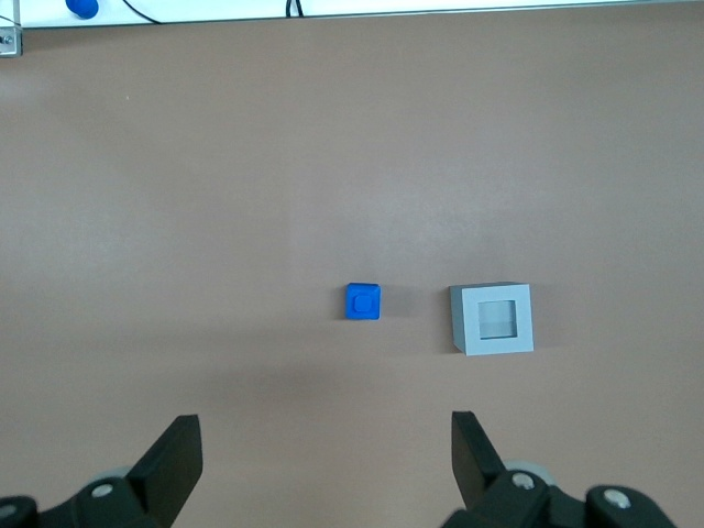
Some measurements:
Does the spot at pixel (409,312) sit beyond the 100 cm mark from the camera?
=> Nope
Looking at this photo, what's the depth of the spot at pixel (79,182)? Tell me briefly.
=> It's about 65.4 cm away.
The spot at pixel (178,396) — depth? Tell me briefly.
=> Roughly 65.3 cm from the viewpoint.
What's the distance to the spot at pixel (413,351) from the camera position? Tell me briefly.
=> About 64.7 cm from the camera.
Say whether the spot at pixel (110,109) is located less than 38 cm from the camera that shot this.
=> Nope
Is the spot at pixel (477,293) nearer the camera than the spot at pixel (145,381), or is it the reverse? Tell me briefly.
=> The spot at pixel (477,293), by the look of it.
